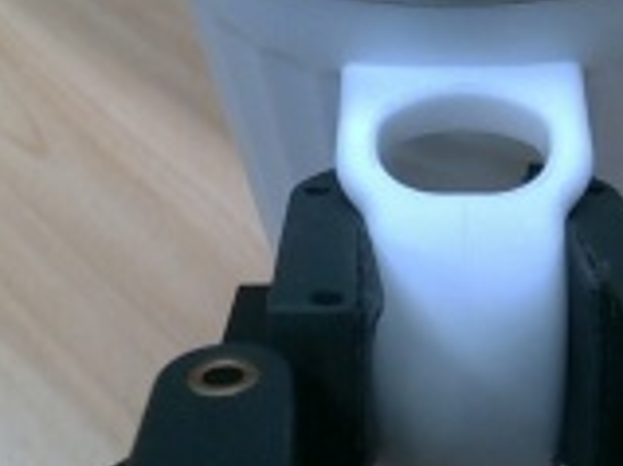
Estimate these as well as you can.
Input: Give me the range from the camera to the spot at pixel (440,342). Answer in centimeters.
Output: 7.8
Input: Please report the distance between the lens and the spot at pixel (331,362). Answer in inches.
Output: 2.9
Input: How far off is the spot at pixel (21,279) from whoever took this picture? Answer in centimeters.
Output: 23.5
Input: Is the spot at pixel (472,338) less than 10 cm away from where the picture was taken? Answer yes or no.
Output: Yes
